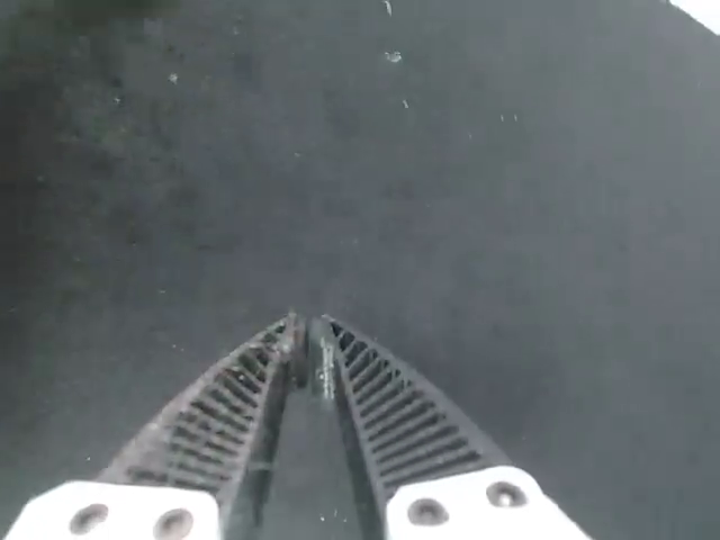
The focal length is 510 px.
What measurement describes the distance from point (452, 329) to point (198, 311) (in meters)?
0.110

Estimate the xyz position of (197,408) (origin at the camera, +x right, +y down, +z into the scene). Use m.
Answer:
(-0.029, 0.027, 0.096)

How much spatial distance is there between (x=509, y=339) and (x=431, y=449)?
15.9 centimetres

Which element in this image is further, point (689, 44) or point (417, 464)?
point (689, 44)

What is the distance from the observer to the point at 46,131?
0.207m

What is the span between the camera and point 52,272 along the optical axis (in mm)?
192

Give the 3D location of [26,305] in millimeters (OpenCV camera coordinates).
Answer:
(-118, 15, 186)

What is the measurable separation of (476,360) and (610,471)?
0.259ft

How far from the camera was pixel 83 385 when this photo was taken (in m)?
0.183

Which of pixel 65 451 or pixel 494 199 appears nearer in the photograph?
pixel 65 451

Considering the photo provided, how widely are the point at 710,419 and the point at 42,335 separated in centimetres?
30.4

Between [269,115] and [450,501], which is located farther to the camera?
[269,115]

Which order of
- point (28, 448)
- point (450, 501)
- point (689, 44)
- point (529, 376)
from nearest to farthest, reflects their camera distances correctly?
point (450, 501)
point (28, 448)
point (529, 376)
point (689, 44)

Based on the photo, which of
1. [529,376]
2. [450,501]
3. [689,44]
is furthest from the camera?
[689,44]

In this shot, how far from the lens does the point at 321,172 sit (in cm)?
23.6

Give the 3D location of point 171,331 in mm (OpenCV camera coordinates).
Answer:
(-70, 26, 197)

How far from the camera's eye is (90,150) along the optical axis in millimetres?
210

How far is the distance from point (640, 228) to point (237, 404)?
25.9 centimetres

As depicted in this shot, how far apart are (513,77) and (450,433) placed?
0.247 meters

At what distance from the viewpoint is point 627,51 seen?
1.050 ft

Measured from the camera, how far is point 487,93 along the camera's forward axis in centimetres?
27.8

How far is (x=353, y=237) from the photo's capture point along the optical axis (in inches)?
9.08

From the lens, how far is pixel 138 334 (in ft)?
0.634
